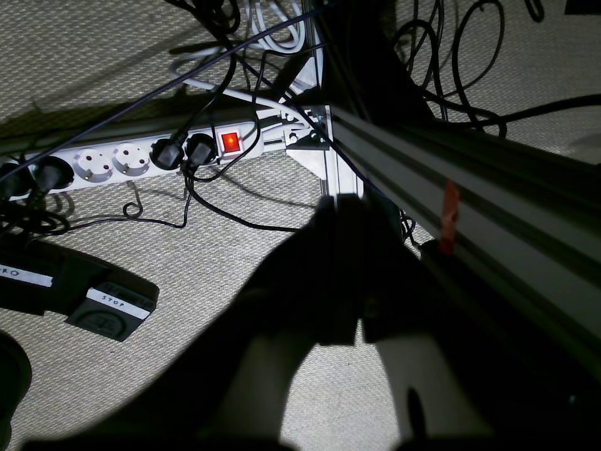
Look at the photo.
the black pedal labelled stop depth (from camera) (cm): 63.8
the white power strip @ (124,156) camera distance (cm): 49.0
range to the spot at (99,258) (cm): 63.0
